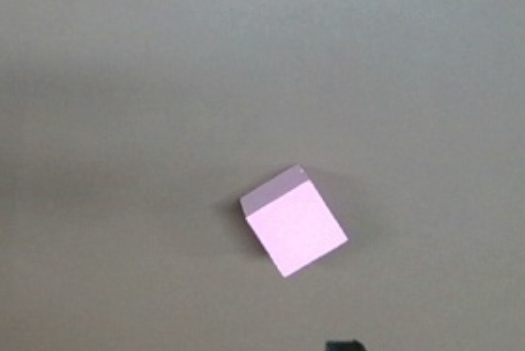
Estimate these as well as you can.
The pink block at (289, 214) is approximately 5.8 centimetres in width.
The camera sees the pink block at (289, 214) at a depth of 57.3 centimetres.
